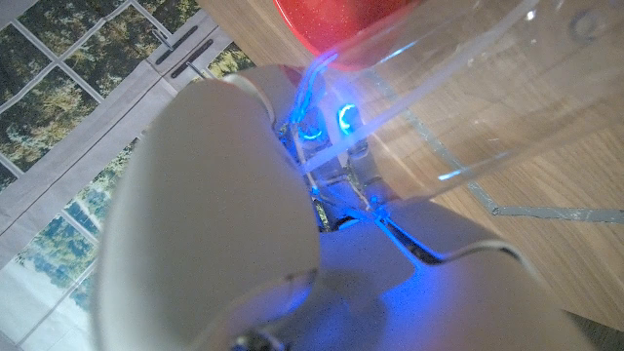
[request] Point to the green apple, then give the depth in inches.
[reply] Not visible
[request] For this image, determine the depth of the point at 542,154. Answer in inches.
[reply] 8.0 inches
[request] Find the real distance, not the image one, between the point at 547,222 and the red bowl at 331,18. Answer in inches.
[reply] 12.7 inches
